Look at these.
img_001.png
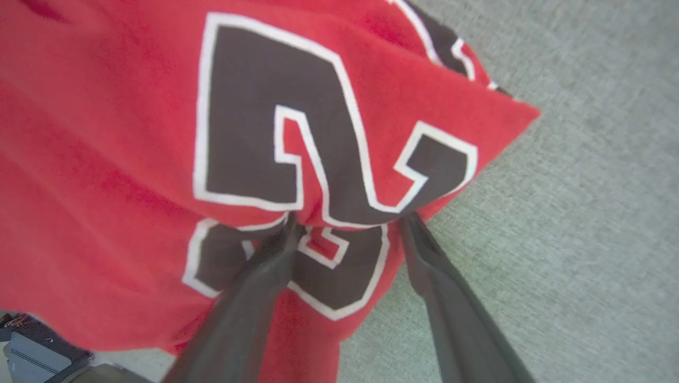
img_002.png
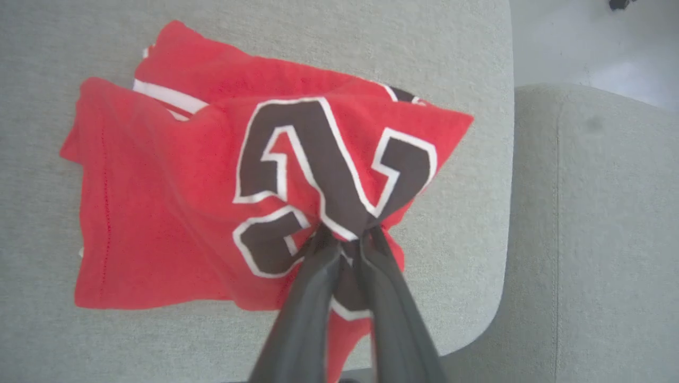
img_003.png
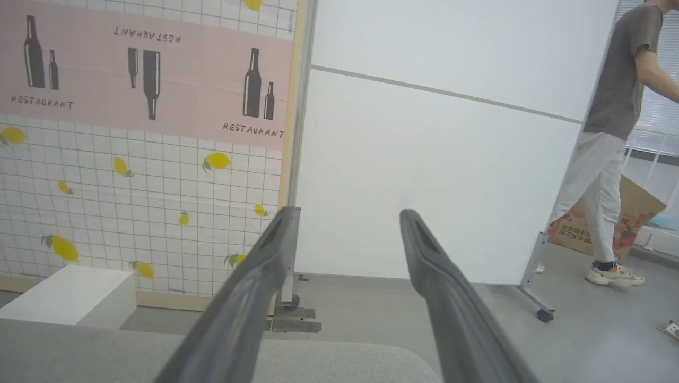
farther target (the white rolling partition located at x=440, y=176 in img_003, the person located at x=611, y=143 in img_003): person
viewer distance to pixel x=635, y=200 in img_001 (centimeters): 8.4
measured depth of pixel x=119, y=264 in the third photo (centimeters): 83.8
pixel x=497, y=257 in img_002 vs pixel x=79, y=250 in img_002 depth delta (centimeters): 12.7
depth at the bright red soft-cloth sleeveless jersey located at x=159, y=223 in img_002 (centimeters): 16.1
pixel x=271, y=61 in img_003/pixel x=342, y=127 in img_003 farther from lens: pixel x=342, y=127 in img_003
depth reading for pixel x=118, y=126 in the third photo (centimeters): 72.3
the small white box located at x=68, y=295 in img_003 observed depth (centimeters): 70.7
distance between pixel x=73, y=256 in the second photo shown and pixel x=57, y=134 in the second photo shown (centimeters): 7.5
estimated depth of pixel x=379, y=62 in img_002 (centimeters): 21.7
